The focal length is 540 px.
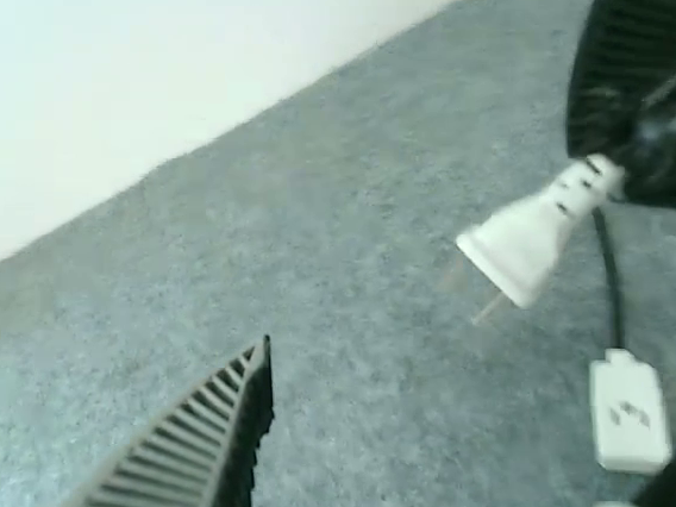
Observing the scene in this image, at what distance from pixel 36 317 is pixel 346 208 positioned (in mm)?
302

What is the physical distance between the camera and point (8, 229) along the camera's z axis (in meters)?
0.503

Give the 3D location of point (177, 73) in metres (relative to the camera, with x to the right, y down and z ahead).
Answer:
(-0.135, -0.152, 0.454)

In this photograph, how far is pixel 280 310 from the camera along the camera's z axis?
1.249ft

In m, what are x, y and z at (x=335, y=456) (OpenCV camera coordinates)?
(-0.002, 0.119, 0.315)

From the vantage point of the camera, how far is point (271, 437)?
0.337 m

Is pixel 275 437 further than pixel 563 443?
Yes

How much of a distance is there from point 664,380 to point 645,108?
8.04 inches

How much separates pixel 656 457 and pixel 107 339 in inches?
15.02

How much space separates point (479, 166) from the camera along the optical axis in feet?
1.219

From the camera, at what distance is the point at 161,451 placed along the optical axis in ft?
0.283

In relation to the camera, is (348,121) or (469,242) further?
(348,121)

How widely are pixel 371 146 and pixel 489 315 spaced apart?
0.556 feet

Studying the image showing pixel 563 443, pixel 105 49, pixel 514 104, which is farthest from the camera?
pixel 105 49

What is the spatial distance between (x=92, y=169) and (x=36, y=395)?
0.200 meters

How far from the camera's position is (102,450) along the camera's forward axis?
1.262 feet

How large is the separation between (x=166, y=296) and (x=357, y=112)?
0.709 ft

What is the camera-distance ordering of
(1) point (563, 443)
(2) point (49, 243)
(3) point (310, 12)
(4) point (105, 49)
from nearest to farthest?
1. (1) point (563, 443)
2. (4) point (105, 49)
3. (3) point (310, 12)
4. (2) point (49, 243)

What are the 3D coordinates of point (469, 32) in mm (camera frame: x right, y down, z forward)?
(106, -178, 435)

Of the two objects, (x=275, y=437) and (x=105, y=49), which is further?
(x=105, y=49)

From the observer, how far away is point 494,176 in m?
0.362

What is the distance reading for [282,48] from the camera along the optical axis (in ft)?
1.547

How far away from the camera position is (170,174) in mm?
503
